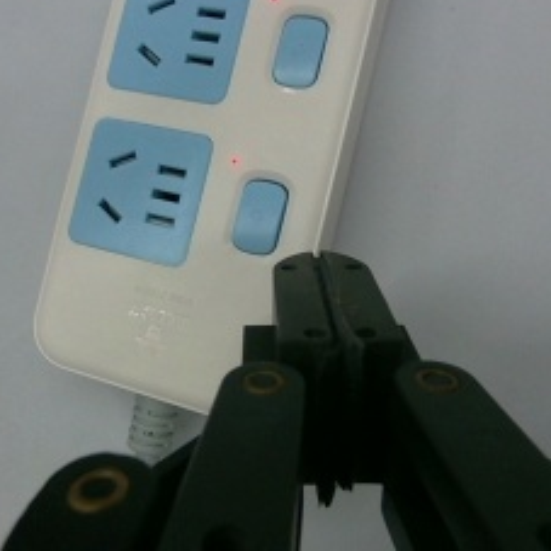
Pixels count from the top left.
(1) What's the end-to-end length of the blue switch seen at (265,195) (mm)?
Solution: About 18 millimeters
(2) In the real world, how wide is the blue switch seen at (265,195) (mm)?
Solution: About 11 millimeters
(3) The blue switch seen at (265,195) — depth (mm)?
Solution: About 129 millimeters
